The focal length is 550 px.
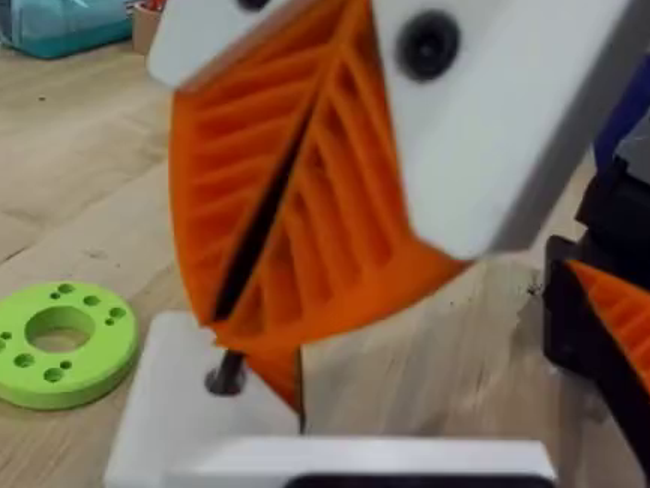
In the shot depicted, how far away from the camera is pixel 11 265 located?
0.370 m

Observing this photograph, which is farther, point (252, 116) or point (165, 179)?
point (165, 179)

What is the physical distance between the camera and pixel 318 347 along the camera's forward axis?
0.383 m

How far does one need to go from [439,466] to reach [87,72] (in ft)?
2.286

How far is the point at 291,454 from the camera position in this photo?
94 millimetres

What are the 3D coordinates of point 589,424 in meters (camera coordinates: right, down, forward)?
(0.181, 0.124, 0.386)

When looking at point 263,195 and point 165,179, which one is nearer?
point 263,195

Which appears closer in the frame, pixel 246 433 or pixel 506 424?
pixel 246 433

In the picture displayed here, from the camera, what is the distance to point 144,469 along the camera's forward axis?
0.354ft

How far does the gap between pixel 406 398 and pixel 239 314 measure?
0.254 m

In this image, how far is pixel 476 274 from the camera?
0.506 meters

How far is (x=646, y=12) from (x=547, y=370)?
37.4 centimetres

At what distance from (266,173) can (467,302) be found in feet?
1.199

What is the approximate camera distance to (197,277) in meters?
0.147

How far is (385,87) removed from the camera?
0.114 metres

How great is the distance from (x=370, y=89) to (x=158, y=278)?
1.039 ft

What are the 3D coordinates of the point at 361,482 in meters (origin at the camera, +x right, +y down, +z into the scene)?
(0.006, 0.037, 0.086)

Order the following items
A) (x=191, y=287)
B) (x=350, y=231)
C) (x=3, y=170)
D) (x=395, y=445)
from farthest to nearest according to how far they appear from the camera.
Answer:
(x=3, y=170) > (x=191, y=287) > (x=350, y=231) > (x=395, y=445)

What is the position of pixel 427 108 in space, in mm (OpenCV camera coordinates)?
(19, -25, 102)

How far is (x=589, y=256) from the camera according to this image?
1.460 ft

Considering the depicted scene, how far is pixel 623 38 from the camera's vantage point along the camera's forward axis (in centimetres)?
9.1

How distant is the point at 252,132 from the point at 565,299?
0.127 metres

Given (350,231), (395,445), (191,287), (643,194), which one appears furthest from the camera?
(643,194)
